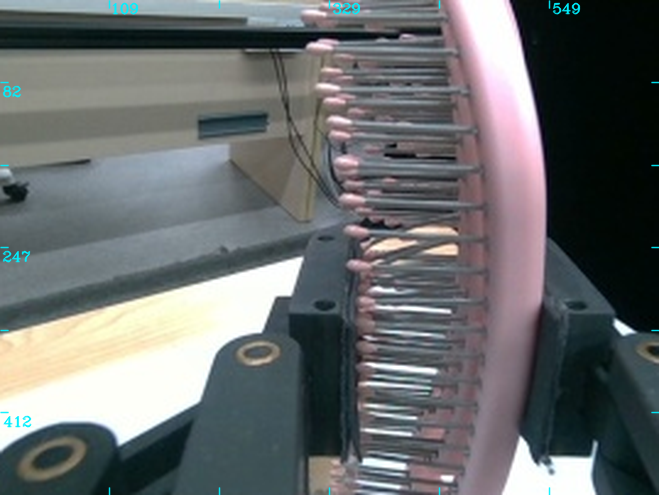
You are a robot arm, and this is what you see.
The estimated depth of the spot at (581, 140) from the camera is 1.27 metres.
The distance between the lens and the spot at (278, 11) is 1.37 metres.
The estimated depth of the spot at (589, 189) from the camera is 1.28 metres.
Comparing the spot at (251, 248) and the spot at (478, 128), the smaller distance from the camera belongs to the spot at (478, 128).
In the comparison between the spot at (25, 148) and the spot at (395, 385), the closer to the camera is the spot at (395, 385).
